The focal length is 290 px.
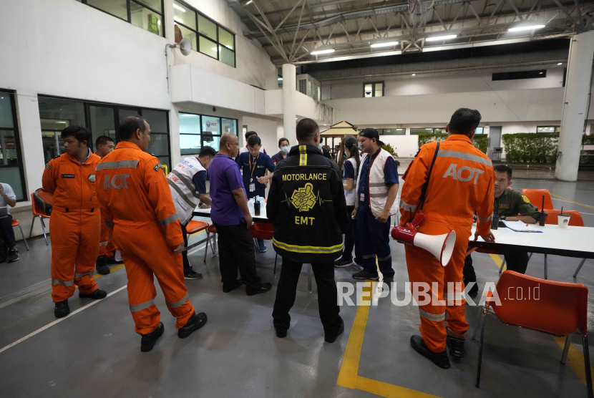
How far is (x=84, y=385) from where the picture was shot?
80.5 inches

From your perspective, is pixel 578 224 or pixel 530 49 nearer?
pixel 578 224

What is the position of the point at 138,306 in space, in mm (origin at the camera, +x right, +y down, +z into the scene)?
(-1253, 852, 2320)

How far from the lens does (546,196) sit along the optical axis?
13.3 feet

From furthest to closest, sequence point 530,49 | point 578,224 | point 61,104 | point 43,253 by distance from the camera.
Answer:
point 530,49 > point 61,104 > point 43,253 > point 578,224

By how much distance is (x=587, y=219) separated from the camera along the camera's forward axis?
19.4ft

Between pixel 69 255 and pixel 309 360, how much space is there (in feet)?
8.20

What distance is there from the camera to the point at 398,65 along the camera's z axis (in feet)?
62.5

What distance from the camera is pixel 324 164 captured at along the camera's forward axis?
218cm

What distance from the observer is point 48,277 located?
12.4 ft

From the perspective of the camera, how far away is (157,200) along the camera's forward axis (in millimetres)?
2193

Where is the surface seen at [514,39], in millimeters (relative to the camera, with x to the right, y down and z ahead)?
(9397, -6889, 12695)

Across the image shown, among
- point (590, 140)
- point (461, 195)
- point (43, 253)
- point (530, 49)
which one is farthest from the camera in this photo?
point (530, 49)

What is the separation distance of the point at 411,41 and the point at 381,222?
42.5 ft

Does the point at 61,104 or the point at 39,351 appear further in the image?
the point at 61,104

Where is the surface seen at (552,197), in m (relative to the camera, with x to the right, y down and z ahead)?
(7.59, -0.05, 8.70)

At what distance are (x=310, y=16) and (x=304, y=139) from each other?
12.0m

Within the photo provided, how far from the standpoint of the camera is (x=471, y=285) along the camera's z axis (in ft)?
10.5

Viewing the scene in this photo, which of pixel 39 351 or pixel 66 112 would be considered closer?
pixel 39 351

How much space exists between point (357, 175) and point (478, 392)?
2523mm

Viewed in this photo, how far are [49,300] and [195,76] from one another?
738cm

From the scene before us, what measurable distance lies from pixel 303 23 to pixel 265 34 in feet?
5.49

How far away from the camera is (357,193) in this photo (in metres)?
3.56
